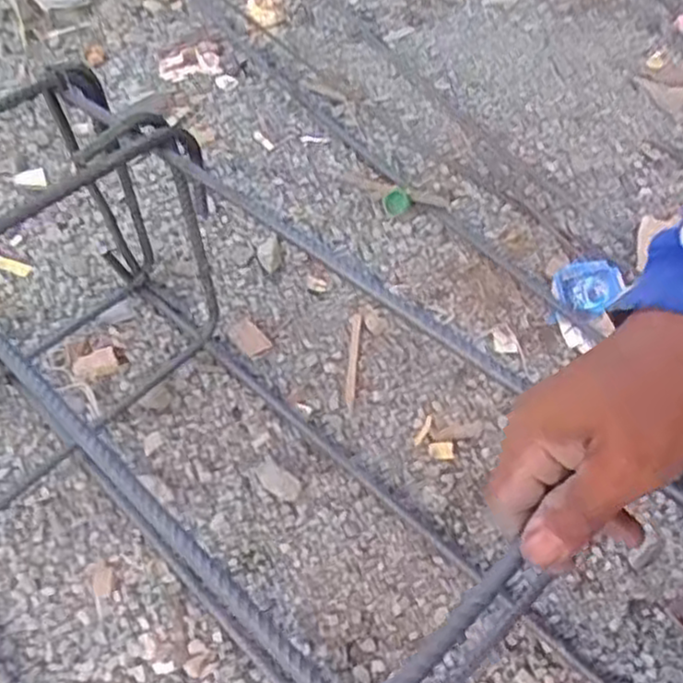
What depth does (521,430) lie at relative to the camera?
0.321 metres

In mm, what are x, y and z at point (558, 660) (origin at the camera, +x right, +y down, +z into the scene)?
(170, 250, 570)

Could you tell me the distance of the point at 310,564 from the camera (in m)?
0.624

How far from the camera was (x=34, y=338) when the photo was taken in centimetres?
76.9

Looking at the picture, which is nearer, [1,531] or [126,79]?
[1,531]

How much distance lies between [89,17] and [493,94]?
610mm

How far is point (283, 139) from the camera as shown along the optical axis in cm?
96.1

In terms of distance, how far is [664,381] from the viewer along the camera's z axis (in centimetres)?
30.4

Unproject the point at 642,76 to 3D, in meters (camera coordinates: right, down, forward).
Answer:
(0.409, -0.358, 1.004)

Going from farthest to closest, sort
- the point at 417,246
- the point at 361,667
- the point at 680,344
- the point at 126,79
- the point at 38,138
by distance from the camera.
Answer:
the point at 126,79
the point at 38,138
the point at 417,246
the point at 361,667
the point at 680,344

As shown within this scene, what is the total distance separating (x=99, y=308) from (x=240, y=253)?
6.53 inches

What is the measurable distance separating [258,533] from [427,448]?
17.2 cm

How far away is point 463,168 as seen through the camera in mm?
909

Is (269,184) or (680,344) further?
(269,184)

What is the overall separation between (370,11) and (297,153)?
0.354 meters

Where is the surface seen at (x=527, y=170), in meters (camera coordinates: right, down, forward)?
(0.226, -0.207, 0.898)

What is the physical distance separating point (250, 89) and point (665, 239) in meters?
0.798

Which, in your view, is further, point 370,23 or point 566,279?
point 370,23

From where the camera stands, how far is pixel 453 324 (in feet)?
2.515

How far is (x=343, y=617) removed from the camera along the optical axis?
0.599 m

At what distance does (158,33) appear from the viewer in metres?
1.120

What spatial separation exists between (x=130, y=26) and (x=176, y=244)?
0.467m

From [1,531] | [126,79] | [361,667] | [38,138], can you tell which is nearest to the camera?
[361,667]
